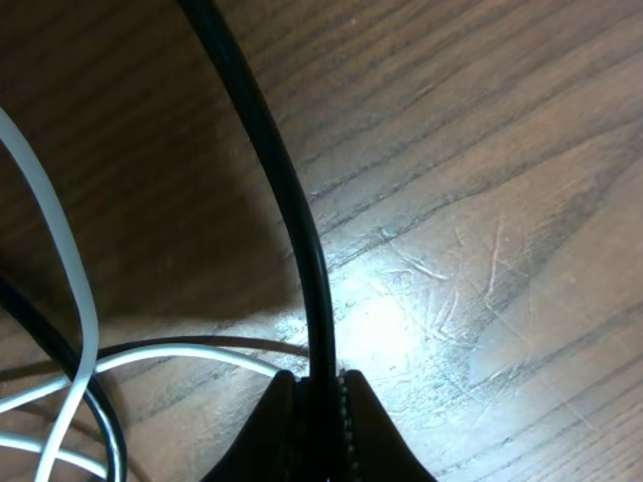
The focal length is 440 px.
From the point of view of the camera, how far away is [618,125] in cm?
11.5

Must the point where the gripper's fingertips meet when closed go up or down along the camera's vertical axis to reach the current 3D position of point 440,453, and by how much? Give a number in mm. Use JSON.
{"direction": "down", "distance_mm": 36}

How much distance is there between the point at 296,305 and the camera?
0.371 feet

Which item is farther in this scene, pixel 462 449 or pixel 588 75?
pixel 462 449

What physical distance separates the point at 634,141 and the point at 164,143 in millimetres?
122

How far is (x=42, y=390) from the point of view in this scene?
104 millimetres

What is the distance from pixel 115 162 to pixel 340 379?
0.217 ft

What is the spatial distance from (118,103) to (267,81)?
1.22 inches

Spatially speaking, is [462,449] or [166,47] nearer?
[166,47]

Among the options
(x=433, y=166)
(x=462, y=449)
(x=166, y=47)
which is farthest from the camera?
(x=462, y=449)

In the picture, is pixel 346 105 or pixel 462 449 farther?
pixel 462 449

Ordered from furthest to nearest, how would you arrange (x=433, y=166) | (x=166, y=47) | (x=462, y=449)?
(x=462, y=449)
(x=433, y=166)
(x=166, y=47)

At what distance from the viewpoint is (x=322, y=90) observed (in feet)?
0.32

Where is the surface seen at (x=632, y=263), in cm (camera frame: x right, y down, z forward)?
(9.5, 0.7, 13.2)

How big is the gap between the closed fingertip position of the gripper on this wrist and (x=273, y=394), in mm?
18

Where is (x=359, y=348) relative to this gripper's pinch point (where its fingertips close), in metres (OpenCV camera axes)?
(0.012, -0.004, 0.027)

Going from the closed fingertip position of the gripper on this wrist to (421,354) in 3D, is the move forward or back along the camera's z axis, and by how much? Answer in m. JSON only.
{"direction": "forward", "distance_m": 0.032}

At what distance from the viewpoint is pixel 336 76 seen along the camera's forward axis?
0.10 metres

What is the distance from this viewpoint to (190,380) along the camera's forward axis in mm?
114

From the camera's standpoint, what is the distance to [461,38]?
0.10 meters

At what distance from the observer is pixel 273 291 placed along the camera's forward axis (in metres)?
0.11

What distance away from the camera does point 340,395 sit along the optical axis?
0.284ft

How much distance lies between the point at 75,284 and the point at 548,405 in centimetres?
14.7

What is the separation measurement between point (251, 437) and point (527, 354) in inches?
4.05

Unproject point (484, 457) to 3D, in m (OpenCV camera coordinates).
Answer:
(0.055, 0.074, 0.147)

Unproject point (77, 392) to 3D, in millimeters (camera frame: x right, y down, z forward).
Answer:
(-58, 36, 102)
